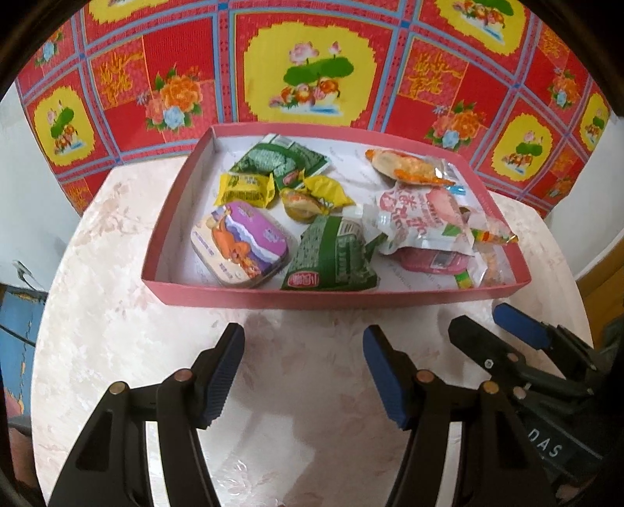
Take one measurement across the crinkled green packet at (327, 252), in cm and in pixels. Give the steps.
Real size ~ 4.9 cm
Edge pixels: (295, 252), (373, 253)
Size in the image = sqrt((373 - 295)**2 + (253 - 252)**2) = 78 px
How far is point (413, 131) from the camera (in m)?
0.206
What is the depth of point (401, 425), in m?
0.061
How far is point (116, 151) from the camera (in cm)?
19.1
